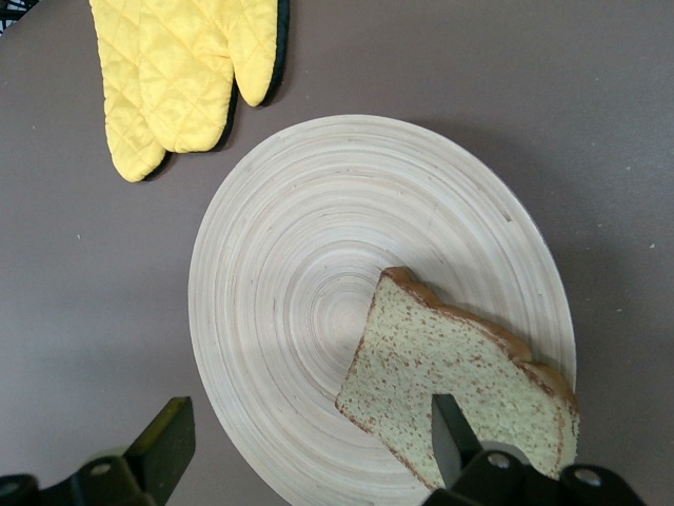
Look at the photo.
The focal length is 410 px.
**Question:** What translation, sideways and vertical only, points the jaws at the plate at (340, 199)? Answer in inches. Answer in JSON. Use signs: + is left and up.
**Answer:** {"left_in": -0.5, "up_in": 3.3}

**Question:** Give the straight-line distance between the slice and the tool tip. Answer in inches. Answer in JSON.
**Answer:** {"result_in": 4.6}

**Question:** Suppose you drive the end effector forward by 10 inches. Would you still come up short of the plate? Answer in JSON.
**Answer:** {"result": false}

